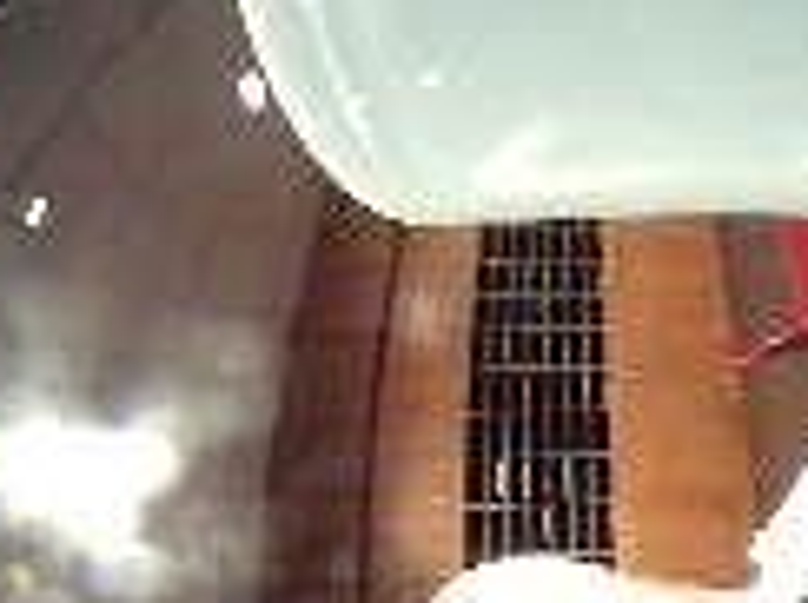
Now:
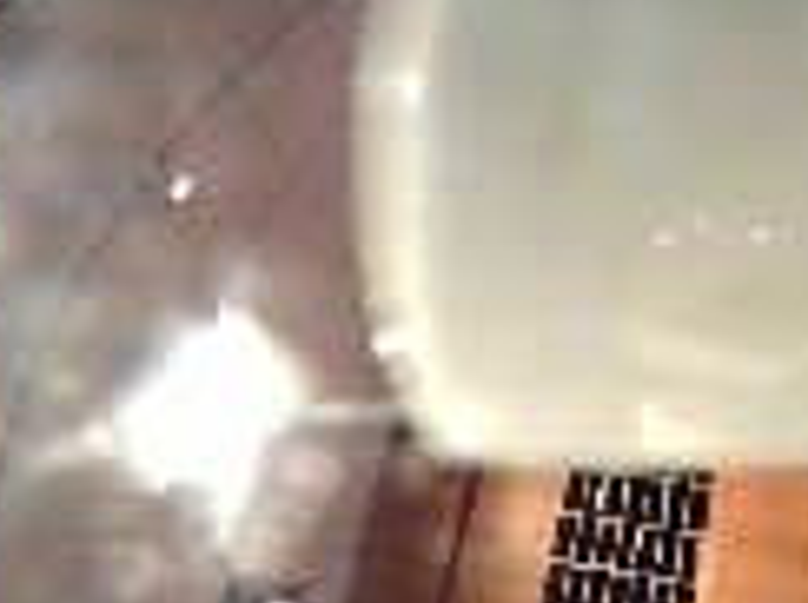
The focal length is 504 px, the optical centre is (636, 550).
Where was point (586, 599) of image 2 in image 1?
hidden
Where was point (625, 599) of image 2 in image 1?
hidden
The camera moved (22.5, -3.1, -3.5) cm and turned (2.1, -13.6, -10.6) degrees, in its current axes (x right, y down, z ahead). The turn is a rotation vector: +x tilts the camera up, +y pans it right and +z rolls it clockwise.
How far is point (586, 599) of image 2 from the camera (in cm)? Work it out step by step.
Same point in image 1: hidden, so can't triangulate
Estimated depth ≈ 302.3 cm
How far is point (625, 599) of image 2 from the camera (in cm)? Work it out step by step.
Same point in image 1: hidden, so can't triangulate
Estimated depth ≈ 302.1 cm
